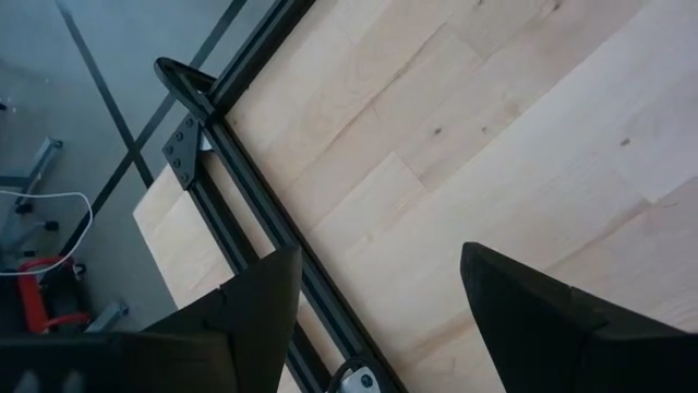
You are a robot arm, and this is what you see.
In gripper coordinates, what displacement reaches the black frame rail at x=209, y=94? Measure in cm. left: 15.7 centimetres, then up: 3.4 centimetres, then forward: 27.9 centimetres
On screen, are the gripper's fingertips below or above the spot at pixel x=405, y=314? above
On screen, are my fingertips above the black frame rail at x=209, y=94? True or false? false
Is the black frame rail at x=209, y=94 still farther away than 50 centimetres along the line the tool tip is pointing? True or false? false
